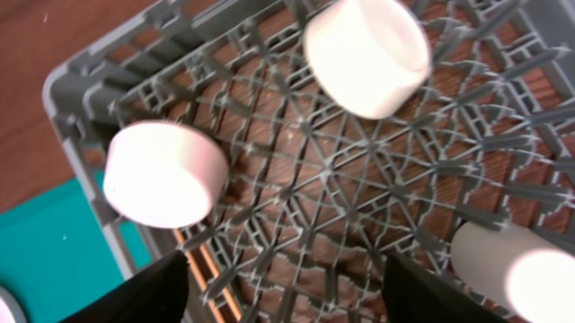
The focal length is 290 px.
Find x, y, z, in millimeters, such that the white cup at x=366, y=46 is at the fingertip point plus (x, y, z) along the camera axes x right, y down, z forward.
Answer: (62, -122, 127)
